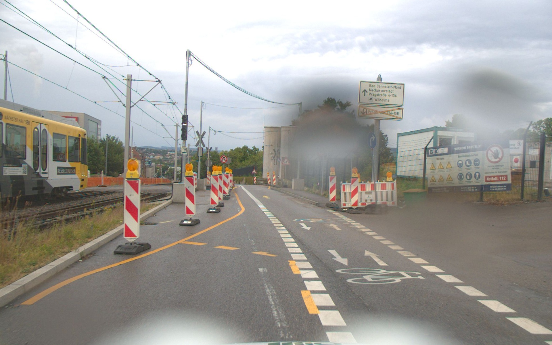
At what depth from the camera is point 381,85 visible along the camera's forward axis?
19.0 m

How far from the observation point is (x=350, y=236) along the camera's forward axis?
1088cm

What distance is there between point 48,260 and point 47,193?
14.3 metres

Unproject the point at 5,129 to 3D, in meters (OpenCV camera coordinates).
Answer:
(-9.53, -1.34, 16.06)

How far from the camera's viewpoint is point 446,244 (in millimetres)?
9713

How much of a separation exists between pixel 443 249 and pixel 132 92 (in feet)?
86.0

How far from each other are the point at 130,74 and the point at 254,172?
47.7 m

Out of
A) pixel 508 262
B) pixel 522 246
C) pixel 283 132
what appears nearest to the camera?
pixel 508 262

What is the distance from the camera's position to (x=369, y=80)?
18956 millimetres

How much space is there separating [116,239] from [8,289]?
3233mm

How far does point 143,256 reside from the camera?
8.02m

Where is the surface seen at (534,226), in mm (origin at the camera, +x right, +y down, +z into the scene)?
(6138, 1298, 11238)

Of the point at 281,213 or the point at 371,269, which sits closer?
the point at 371,269

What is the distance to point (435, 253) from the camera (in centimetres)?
872

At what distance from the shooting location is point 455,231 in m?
11.6

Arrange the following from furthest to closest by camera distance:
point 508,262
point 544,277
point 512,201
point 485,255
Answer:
point 512,201 > point 485,255 > point 508,262 > point 544,277

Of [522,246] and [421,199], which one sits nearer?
[522,246]

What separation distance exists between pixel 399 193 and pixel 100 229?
12928 millimetres

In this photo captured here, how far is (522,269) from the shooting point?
7.30 meters

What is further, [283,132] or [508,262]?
[283,132]

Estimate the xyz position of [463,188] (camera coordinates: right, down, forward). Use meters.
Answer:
(6.56, 0.64, 16.61)

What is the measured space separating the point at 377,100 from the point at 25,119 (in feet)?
44.9

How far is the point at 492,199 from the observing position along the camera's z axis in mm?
15808
